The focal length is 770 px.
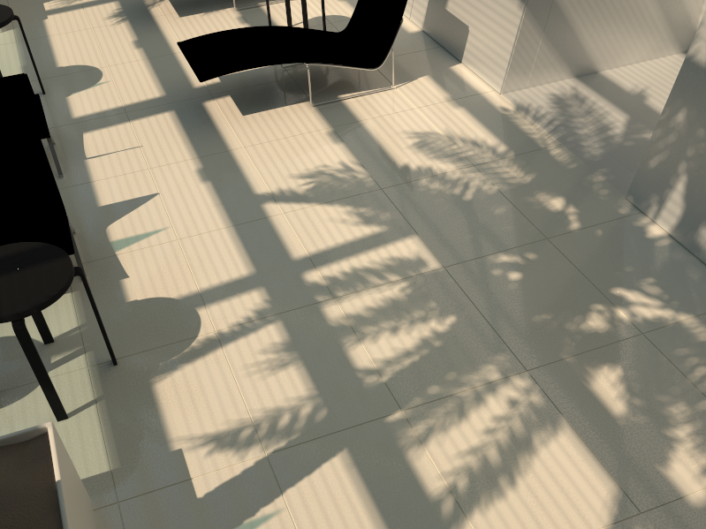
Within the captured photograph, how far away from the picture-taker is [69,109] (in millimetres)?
7702

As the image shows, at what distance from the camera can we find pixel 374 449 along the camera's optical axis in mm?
4147

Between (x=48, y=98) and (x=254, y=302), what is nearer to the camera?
(x=254, y=302)

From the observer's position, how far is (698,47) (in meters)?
5.41

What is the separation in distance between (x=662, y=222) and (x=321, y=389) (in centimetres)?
288

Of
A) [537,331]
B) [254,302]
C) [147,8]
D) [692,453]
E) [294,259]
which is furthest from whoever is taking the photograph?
[147,8]

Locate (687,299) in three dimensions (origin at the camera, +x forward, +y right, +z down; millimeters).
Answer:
(5054, 2178, 232)

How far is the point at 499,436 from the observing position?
13.7 ft

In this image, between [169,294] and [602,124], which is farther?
[602,124]

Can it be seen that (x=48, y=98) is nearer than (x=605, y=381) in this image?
No

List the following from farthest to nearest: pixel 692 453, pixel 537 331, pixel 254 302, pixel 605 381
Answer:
pixel 254 302, pixel 537 331, pixel 605 381, pixel 692 453

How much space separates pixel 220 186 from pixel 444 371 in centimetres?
275

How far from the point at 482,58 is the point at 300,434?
4783 mm

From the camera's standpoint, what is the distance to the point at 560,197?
6.10 meters

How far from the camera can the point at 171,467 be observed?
13.5 ft

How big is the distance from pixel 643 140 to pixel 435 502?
4.17 metres

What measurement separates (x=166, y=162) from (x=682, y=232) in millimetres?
4155

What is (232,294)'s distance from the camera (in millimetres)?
5316

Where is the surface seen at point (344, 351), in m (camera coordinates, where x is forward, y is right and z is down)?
(4.81, -0.06, 0.54)

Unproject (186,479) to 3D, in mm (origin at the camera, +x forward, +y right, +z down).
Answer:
(4032, -899, 1153)

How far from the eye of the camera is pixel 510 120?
7128 mm

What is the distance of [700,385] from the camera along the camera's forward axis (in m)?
4.42

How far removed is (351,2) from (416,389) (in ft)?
20.7
